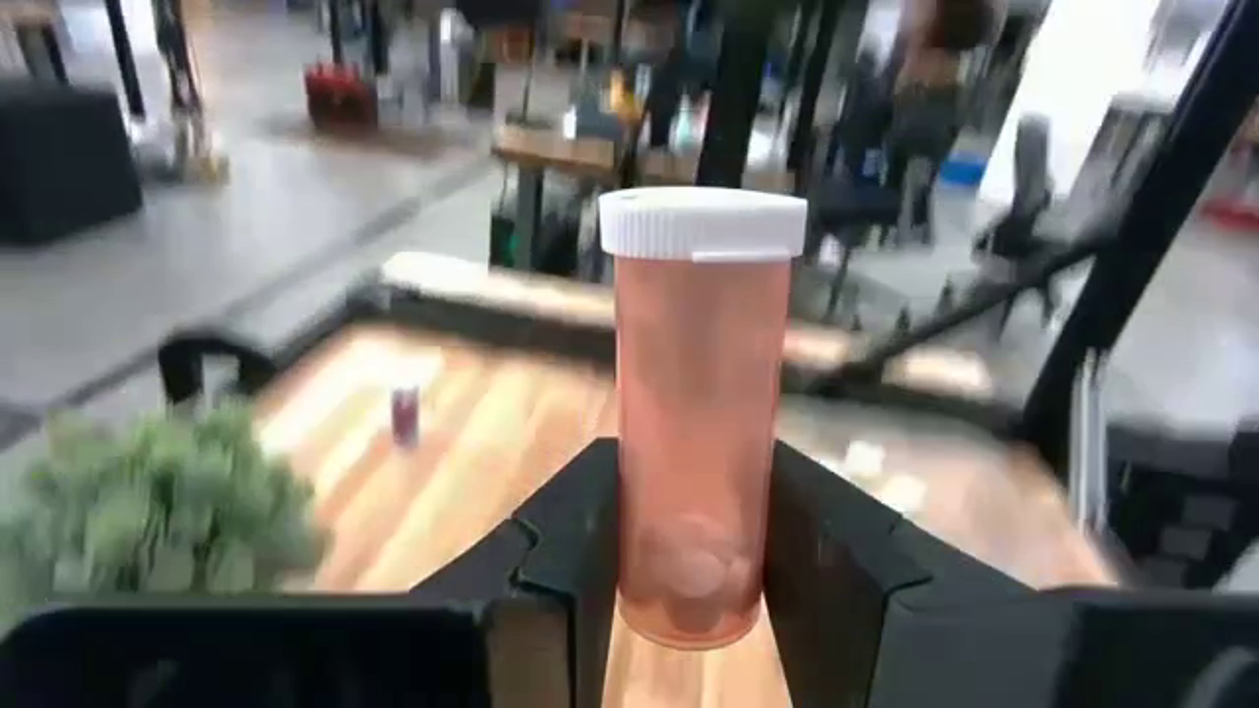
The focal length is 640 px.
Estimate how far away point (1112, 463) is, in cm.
62.3
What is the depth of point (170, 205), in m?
3.122
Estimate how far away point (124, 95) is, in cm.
351.5
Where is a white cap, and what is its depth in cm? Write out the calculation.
Position in the image: (705, 225)
Edge pixels: (600, 224), (805, 224)
Apparent size = 805 − 600 = 205 px
True size ≈ 2.6 cm
Depth = focal length × true size ÷ apparent size = 640 × 2.6 ÷ 205 = 8.1 cm
